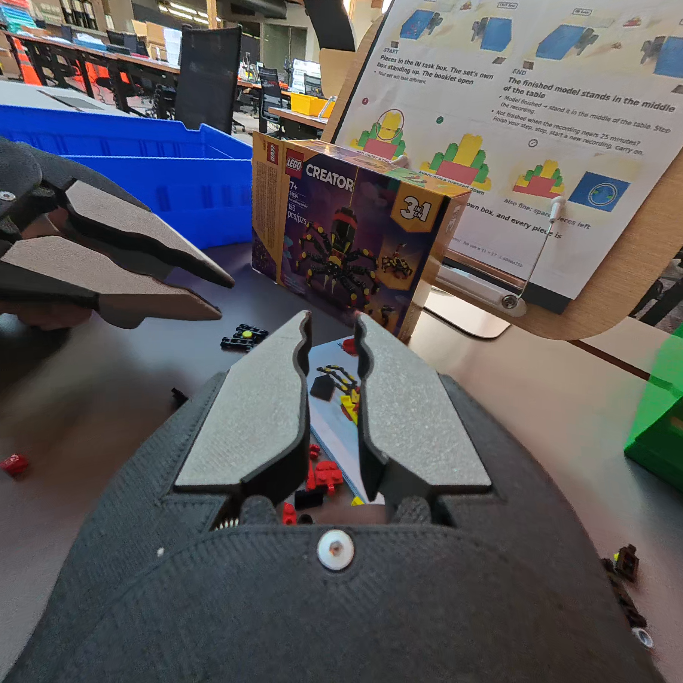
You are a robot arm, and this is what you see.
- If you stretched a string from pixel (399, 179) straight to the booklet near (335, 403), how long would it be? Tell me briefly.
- The segment joining pixel (399, 179) and the booklet near (335, 403) has a length of 170mm.
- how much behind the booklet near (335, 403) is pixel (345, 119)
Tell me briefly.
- Along the optical axis, pixel (345, 119) is offset behind the booklet near (335, 403) by 108mm.
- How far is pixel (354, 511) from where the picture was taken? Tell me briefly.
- The camera is separated from pixel (354, 511) by 172mm.
